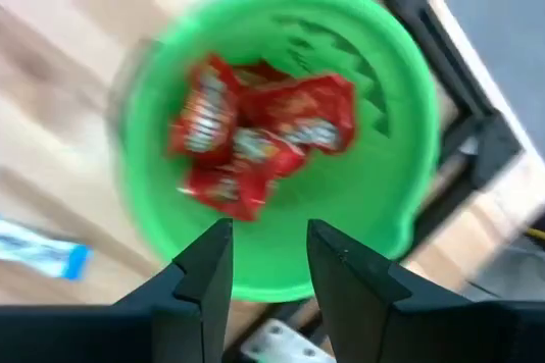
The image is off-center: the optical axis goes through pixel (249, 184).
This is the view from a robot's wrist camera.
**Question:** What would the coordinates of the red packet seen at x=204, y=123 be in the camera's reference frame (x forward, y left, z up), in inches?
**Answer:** (8.2, 1.0, 1.4)

